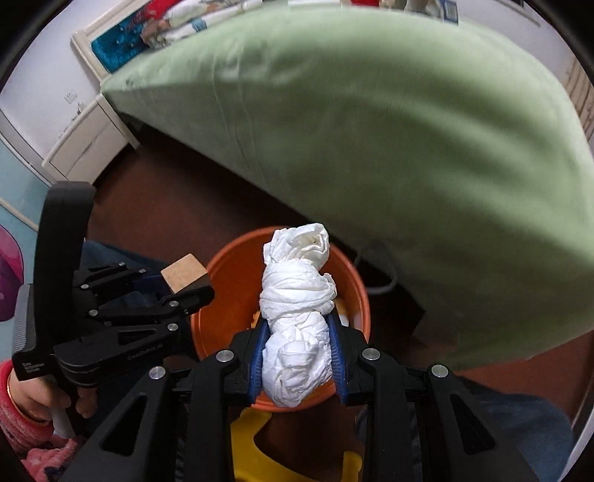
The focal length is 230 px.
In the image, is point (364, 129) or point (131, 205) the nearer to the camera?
point (364, 129)

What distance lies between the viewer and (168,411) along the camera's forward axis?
0.051 m

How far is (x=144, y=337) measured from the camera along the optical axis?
10.4 cm

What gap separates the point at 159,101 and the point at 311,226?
21.11 inches

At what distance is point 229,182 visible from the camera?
2.495 feet

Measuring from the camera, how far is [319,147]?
20.2cm

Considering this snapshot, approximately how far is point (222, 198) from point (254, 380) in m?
0.752

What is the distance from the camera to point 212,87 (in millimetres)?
222

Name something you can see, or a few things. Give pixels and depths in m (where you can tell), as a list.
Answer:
- block (184, 276): 0.174 m
- white nightstand (85, 145)
- orange bin (226, 281): 0.352 m

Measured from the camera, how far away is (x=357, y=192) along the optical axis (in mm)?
212

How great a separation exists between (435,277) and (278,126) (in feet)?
0.759

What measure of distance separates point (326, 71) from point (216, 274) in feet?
0.964

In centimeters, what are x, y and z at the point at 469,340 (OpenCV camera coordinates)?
(21.5, 10.5, 21.6)

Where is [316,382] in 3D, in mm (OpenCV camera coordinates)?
(7, 55, 89)

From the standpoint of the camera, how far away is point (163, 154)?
37.87 inches

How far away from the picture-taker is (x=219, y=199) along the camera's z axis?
736 mm

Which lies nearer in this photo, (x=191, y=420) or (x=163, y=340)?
(x=191, y=420)

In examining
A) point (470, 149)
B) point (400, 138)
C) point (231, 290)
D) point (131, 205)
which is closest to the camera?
point (470, 149)
